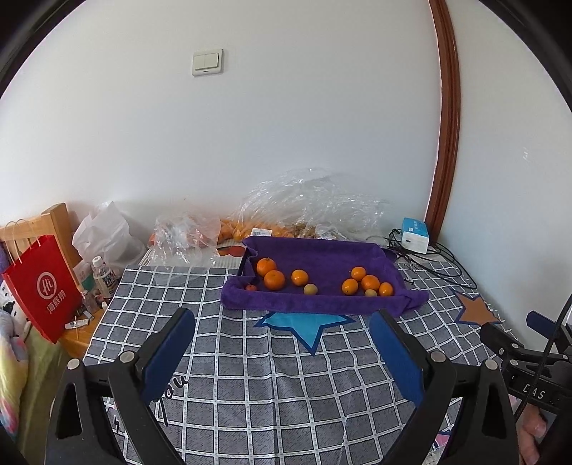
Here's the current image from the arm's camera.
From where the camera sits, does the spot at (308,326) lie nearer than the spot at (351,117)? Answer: Yes
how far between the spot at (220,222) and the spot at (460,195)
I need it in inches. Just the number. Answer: 31.7
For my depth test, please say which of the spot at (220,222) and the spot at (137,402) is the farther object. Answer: spot at (220,222)
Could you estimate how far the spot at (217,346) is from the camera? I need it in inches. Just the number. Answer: 11.9
